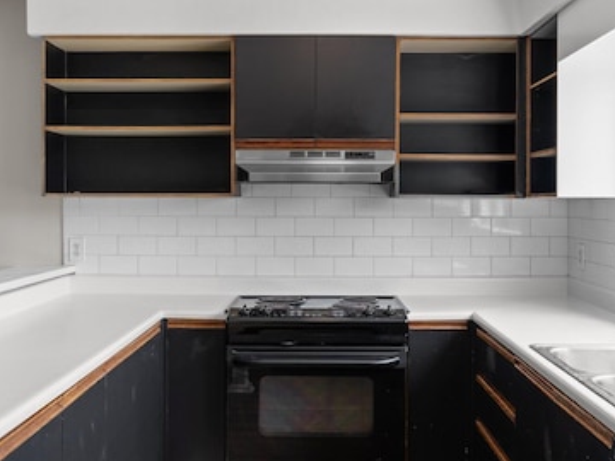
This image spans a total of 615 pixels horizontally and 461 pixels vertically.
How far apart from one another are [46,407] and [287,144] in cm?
169

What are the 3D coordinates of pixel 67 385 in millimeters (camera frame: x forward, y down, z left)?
(1785, 410, 639)

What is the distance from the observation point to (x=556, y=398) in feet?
6.02

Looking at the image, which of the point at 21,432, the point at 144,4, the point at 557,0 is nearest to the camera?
the point at 21,432

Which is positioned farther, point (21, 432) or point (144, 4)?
point (144, 4)

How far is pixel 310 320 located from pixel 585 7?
1652 mm

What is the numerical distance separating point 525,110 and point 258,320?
5.20 feet

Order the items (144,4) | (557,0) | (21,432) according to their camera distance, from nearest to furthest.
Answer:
(21,432) → (557,0) → (144,4)

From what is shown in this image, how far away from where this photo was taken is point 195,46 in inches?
127

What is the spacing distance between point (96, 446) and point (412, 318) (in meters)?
1.39

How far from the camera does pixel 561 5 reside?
255cm

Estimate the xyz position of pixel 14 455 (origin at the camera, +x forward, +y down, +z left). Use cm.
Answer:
(150, 50, 65)

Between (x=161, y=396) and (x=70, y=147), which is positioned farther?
(x=70, y=147)

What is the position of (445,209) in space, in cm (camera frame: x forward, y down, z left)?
(342, -11, -72)

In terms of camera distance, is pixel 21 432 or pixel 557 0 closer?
pixel 21 432

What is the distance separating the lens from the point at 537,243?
3414 millimetres

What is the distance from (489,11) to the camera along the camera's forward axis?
3.02 metres

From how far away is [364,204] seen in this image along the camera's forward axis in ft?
11.2

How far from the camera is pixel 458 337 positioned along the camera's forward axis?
9.44 ft

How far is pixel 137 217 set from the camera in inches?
135

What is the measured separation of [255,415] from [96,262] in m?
1.22

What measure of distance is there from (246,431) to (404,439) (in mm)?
679

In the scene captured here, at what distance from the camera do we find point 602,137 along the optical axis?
2.70 metres
